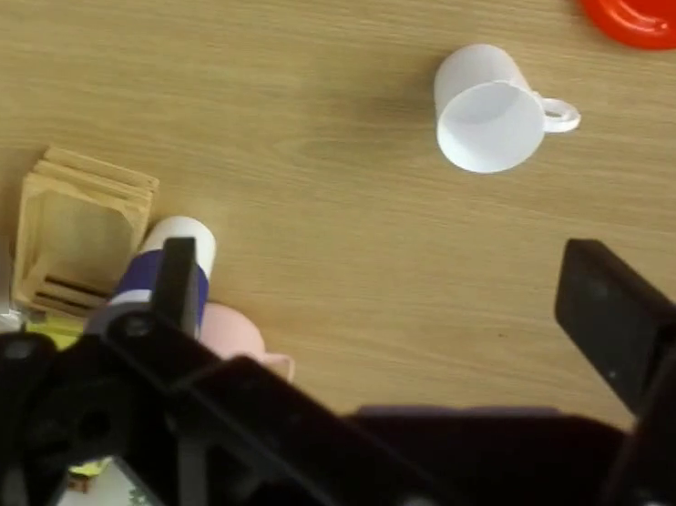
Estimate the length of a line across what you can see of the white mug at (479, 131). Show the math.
Physical span ~ 7.7 cm
Opposite edges: (454, 163), (523, 77)
Span in the image = sqrt((523 - 454)**2 + (163 - 77)**2) = 110 px
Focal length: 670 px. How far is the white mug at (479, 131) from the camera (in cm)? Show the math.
Depth = focal length * physical span / span in the image = 670 * 7.7 / 110 = 46.9 cm
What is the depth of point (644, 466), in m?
0.07
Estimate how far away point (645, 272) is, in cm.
62.5
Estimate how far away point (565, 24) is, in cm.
51.3
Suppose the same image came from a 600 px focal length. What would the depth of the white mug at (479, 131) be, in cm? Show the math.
Depth = focal length * physical span / span in the image = 600 * 7.7 / 110 = 42.0 cm
